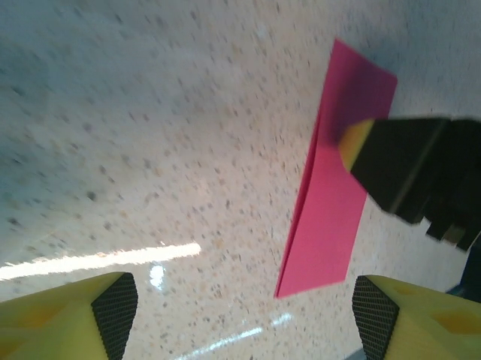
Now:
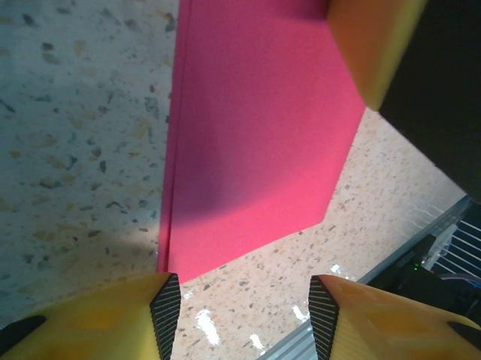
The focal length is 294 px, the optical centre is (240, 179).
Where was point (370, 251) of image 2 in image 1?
hidden
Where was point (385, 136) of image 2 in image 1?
[372, 232]
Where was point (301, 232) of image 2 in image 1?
[330, 284]
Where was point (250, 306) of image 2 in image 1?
[304, 329]
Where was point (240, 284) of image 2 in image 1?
[301, 309]
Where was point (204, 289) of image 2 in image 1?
[287, 305]
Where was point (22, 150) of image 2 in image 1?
[258, 228]
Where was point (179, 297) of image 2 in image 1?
on the gripper
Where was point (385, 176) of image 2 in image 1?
[376, 257]
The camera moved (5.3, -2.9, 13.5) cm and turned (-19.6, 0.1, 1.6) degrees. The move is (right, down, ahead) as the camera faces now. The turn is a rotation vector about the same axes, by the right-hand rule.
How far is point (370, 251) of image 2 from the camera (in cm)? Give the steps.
In image 1: hidden, so can't triangulate
Estimated depth ~ 25.8 cm
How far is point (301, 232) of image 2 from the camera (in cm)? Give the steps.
In image 1: (330, 284)
Lens distortion: small
Without the rotation = (330, 284) rotated by (19.6, -0.1, -1.6) degrees = (326, 177)
Parallax in y = 177 - 232 = -55 px
Pixels from centre = 177 - 179 = -2 px
Depth = (focal length * move down - pixels from centre * move ahead) / parallax = (294 * (-2.9) - (-2) * 13.5) / (-55) = (-852.6 - (-27)) / (-55) = -825.6 / (-55) = 15.0 cm
